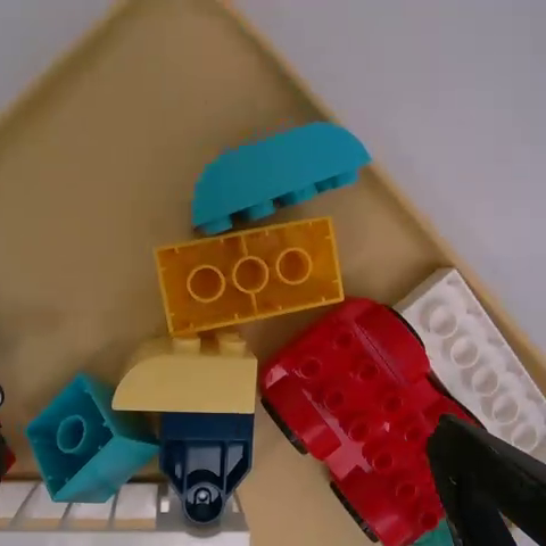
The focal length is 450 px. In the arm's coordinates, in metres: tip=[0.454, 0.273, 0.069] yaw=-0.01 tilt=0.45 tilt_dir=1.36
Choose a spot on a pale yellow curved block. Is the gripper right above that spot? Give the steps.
Pale yellow curved block: at (185, 382)
Spot straight below the gripper: (198, 374)
Error right in the picture ≈ -0.004 m
Error up in the picture ≈ -0.003 m
Picture right, in the arm's axes = (cos(yaw), sin(yaw)) = (cos(-0.01), sin(-0.01)) = (1.000, -0.010)
Picture up, in the arm's axes = (-sin(yaw), cos(yaw)) = (0.010, 1.000)
Move = error right × picture right + error up × picture up = -0.004 × (1.000, -0.010) + (-0.003) × (0.010, 1.000) = (-0.004, -0.003) m
Goal = tip + move = (0.454, 0.273) + (-0.004, -0.003) = (0.450, 0.270) m
Distance to move = √((-0.004)² + (-0.003)²) = 0.005 m
Lined up (within 0.02 m)? 0.005 < 0.02, so yes
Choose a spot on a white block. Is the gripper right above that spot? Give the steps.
White block: at (480, 364)
Spot straight below the gripper: (198, 374)
Error right in the picture ≈ 0.117 m
Error up in the picture ≈ -0.004 m
Picture right, in the arm's axes = (cos(yaw), sin(yaw)) = (cos(-0.01), sin(-0.01)) = (1.000, -0.010)
Picture up, in the arm's axes = (-sin(yaw), cos(yaw)) = (0.010, 1.000)
Move = error right × picture right + error up × picture up = 0.117 × (1.000, -0.010) + (-0.004) × (0.010, 1.000) = (0.117, -0.005) m
Goal = tip + move = (0.454, 0.273) + (0.117, -0.005) = (0.571, 0.268) m
Distance to move = √(0.117² + (-0.005)²) = 0.117 m
Lined up (within 0.02 m)? 0.117 ≥ 0.02, so no
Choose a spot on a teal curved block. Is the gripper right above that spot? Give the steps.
Teal curved block: at (276, 174)
Spot straight below the gripper: (198, 374)
Error right in the picture ≈ 0.027 m
Error up in the picture ≈ 0.068 m
Picture right, in the arm's axes = (cos(yaw), sin(yaw)) = (cos(-0.01), sin(-0.01)) = (1.000, -0.010)
Picture up, in the arm's axes = (-sin(yaw), cos(yaw)) = (0.010, 1.000)
Move = error right × picture right + error up × picture up = 0.027 × (1.000, -0.010) + 0.068 × (0.010, 1.000) = (0.028, 0.068) m
Goal = tip + move = (0.454, 0.273) + (0.028, 0.068) = (0.482, 0.341) m
Distance to move = √(0.028² + 0.068²) = 0.074 m
Lined up (within 0.02 m)? 0.074 ≥ 0.02, so no
